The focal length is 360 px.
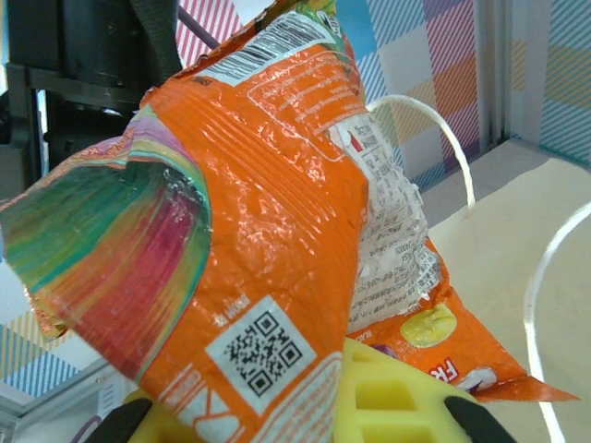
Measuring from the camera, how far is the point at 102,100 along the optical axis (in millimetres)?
166

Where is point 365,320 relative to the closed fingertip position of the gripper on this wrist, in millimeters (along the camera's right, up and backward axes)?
(20, 7, -13)

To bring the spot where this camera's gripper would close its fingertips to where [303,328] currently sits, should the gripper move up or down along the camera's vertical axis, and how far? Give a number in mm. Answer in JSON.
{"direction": "up", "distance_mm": 19}

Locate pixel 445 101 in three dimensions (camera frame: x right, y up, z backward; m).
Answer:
(0.274, 0.214, -0.640)

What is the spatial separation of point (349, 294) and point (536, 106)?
0.71 meters

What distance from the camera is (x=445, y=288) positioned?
128mm

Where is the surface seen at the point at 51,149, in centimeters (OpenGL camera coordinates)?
(-11.5, 3.5, -17.3)

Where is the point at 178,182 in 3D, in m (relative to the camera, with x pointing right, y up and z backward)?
(-0.019, 0.007, -0.060)

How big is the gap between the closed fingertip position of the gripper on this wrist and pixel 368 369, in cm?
2.6

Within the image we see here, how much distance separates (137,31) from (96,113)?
0.05 m

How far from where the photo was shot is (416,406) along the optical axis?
60mm

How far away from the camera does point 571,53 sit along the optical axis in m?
0.51

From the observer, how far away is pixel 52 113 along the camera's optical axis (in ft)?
0.56

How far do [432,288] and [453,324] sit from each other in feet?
0.05

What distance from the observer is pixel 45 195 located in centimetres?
6.3

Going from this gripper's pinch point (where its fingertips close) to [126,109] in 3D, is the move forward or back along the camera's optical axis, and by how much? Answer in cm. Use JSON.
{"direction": "forward", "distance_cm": 7.9}

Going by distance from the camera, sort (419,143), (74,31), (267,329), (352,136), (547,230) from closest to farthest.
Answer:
1. (267,329)
2. (352,136)
3. (74,31)
4. (547,230)
5. (419,143)

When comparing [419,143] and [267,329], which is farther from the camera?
[419,143]

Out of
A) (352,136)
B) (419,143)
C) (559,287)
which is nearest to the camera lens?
(352,136)

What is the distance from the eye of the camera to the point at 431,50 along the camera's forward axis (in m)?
0.57

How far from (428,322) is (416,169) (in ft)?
2.05

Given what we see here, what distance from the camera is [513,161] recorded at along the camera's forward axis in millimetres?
619

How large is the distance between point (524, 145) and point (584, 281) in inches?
18.65

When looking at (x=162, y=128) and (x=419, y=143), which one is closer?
(x=162, y=128)

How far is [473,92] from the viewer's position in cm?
65.3

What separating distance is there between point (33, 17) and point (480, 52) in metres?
0.66
